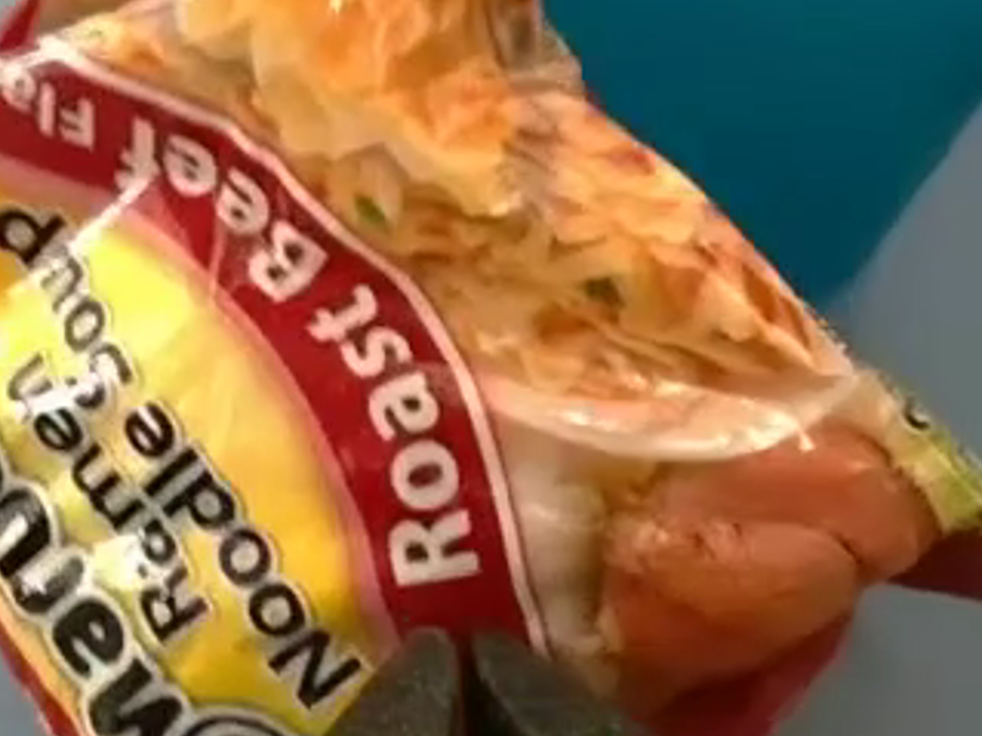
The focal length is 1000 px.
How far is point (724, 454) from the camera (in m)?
0.103
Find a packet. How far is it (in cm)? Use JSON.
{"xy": [337, 368], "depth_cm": 10.8}
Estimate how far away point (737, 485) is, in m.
0.103
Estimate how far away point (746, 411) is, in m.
0.104
